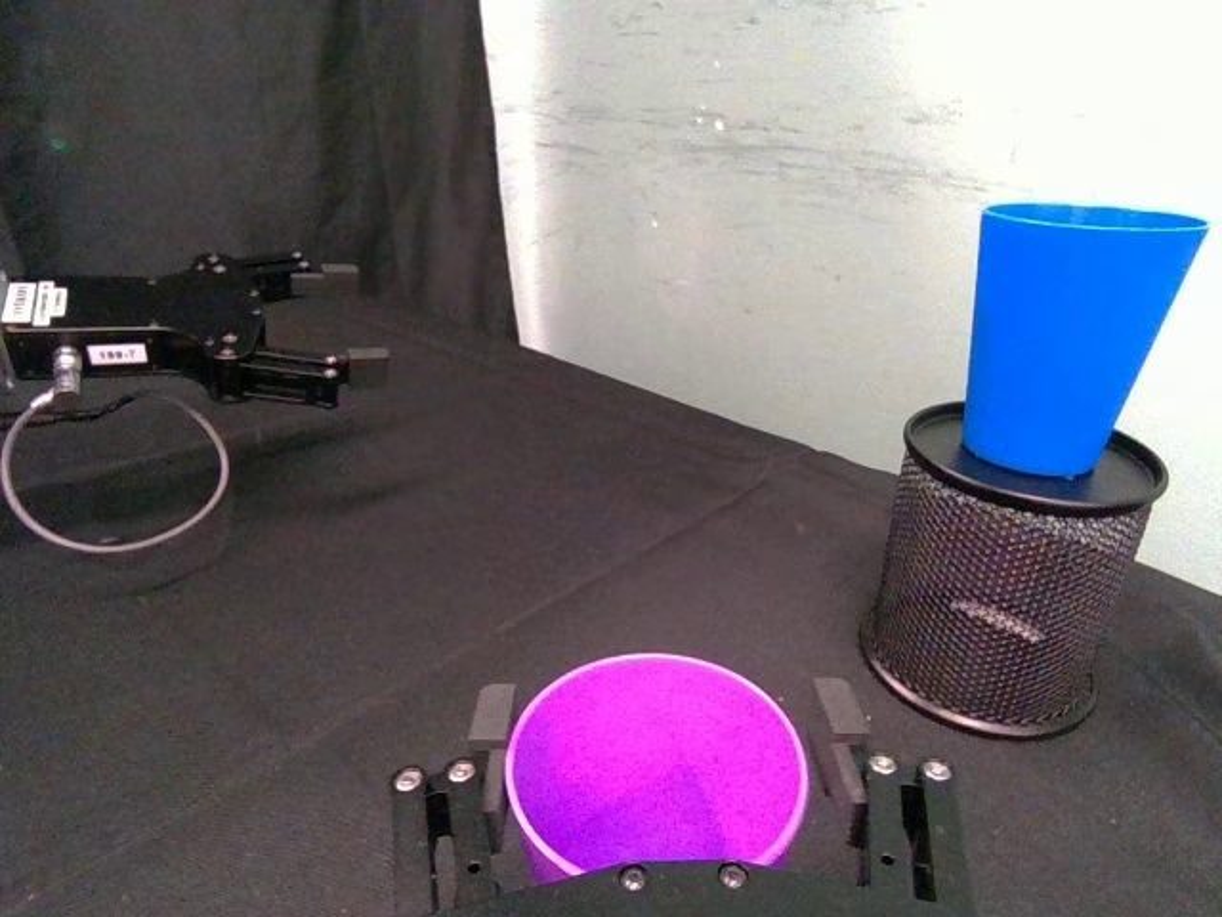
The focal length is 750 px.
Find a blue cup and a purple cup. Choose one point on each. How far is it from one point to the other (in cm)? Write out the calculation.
Blue cup: pixel (1068, 335), depth ≈ 22.5 cm
Purple cup: pixel (653, 763), depth ≈ 16.9 cm
Gap across the image ≈ 16.7 cm
Depth gap = 22.5 - 16.9 = 5.6 cm
Straight-line distance = √(gap across the image² + depth gap²) = √(16.7² + 5.6²) = 17.6 cm
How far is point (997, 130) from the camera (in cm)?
62.4
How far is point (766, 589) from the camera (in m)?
0.353
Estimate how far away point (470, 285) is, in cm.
101.3
